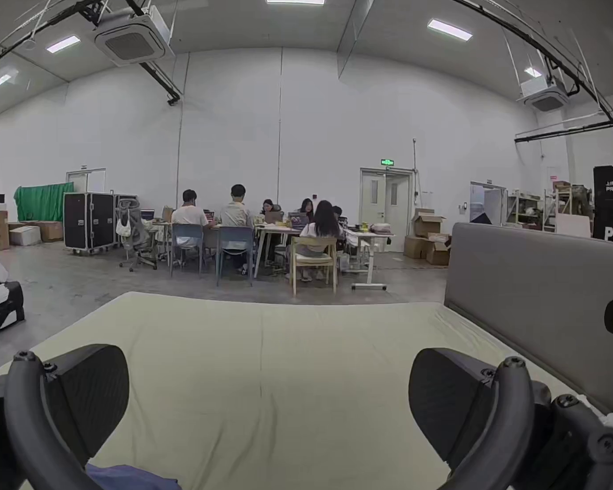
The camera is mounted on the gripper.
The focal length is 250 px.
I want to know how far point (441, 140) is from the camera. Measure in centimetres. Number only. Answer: 630.2
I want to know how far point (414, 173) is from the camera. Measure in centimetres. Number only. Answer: 634.9
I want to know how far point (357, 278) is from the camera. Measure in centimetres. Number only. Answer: 400.6
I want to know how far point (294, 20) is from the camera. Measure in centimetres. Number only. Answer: 429.6
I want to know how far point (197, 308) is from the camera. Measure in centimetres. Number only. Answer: 125.2
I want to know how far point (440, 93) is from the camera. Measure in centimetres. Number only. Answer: 608.0
